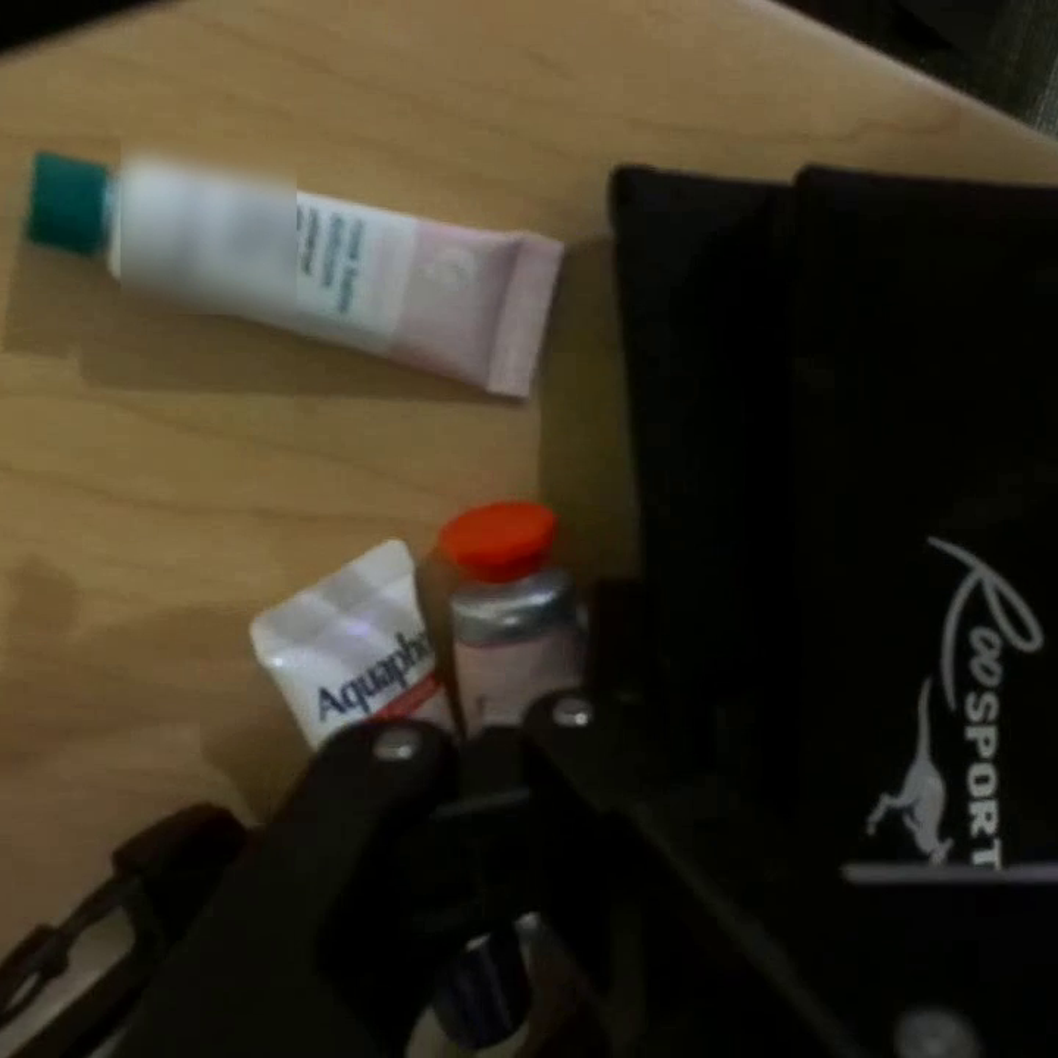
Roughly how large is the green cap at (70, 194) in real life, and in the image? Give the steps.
Real span ≈ 1.1 cm
Edge pixels: (63, 248), (75, 159)
Apparent span = sqrt((75 - 63)^2 + (248 - 159)^2) = 90 px
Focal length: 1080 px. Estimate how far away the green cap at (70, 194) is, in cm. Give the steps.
Distance from the camera = focal length * real span / apparent span = 1080 * 1.1 / 90 = 13.2 cm
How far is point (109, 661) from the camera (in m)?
0.157
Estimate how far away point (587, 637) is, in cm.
16.4
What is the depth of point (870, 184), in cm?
15.4
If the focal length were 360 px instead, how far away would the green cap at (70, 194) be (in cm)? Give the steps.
Distance from the camera = focal length * real span / apparent span = 360 * 1.1 / 90 = 4.4 cm
